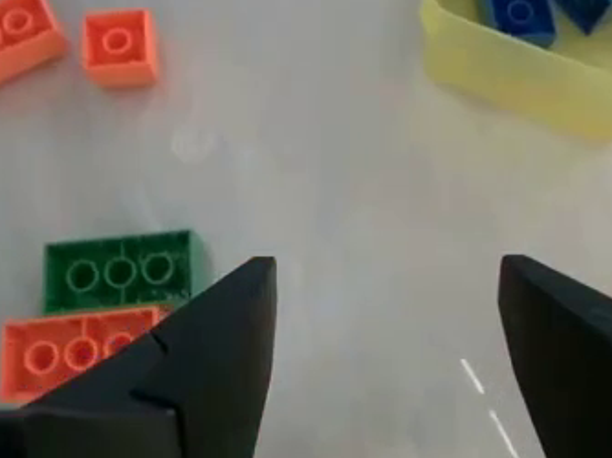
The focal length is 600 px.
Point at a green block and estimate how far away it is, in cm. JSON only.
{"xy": [107, 273], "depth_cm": 25.5}
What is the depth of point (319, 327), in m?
0.272
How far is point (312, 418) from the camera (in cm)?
26.0
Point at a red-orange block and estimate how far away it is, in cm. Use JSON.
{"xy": [54, 345], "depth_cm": 24.6}
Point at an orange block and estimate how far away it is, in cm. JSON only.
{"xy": [2, 37], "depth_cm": 28.8}
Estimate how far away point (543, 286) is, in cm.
9.6
